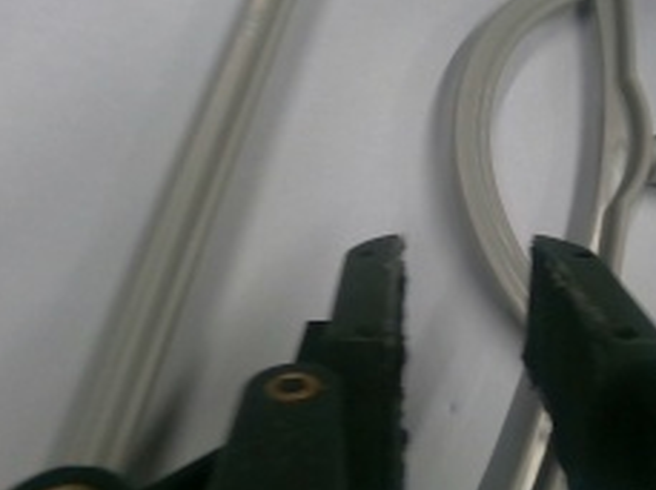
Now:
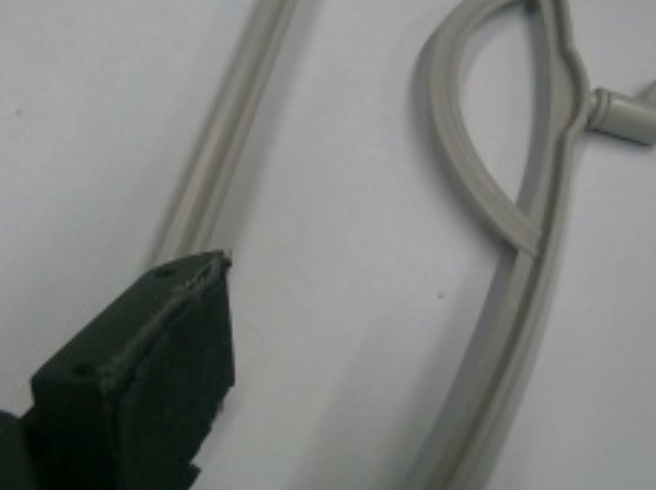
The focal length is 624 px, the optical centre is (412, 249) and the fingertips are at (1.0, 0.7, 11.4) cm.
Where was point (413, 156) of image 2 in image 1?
[429, 216]
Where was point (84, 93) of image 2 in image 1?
[24, 121]
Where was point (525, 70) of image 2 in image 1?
[573, 96]
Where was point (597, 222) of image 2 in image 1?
[647, 304]
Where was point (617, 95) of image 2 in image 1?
out of view
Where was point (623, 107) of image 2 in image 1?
out of view
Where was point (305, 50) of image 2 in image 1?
[304, 67]
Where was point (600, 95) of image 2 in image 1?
out of view
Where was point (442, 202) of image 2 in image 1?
[462, 278]
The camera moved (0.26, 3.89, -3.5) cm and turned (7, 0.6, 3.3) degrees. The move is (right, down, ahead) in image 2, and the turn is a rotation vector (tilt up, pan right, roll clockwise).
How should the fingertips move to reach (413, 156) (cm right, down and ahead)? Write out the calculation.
Same point in image 1: (429, 216)
Lens distortion: small
Corrected for the turn = (429, 216) rotated by (-7, -0.6, -3.3) degrees = (423, 292)
Shift in y = 292 - 156 = 136 px
Pixels from centre = 292 - 249 = 43 px
Depth = (focal length * move down - pixels from centre * move ahead) / shift = (624 * 3.89 - 43 * (-3.5)) / 136 = (2427.36 - (-150.5)) / 136 = 2577.86 / 136 = 19.0 cm
Right of the camera = (x - centre x) * depth / focal length = (413 - 412) * 19.0 / 624 = 0.0 cm
Down from the camera = (y - centre y) * depth / focal length = (156 - 249) * 19.0 / 624 = -2.8 cm
From the fingertips = (right, down, depth) - fingertips = (0.0, -2.8, 19.0) - (1.0, 0.7, 11.4) = (-1.0, -3.5, 7.6) cm
Is that point where the fingertips would close? no
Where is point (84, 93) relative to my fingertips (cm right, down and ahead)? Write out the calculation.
Same point in image 1: (24, 121)
Lens distortion: small
Corrected for the turn = (24, 121) rotated by (-7, -0.6, -3.3) degrees = (16, 221)
Shift in y = 221 - 93 = 128 px
Pixels from centre = 221 - 249 = -28 px
Depth = (focal length * move down - pixels from centre * move ahead) / shift = (624 * 3.89 - (-28) * (-3.5)) / 128 = (2427.36 - 98) / 128 = 2329.36 / 128 = 18.2 cm
Right of the camera = (x - centre x) * depth / focal length = (84 - 412) * 18.2 / 624 = -9.6 cm
Down from the camera = (y - centre y) * depth / focal length = (93 - 249) * 18.2 / 624 = -4.5 cm
From the fingertips = (right, down, depth) - fingertips = (-9.6, -4.5, 18.2) - (1.0, 0.7, 11.4) = (-10.6, -5.2, 6.8) cm
Is that point where the fingertips would close? no
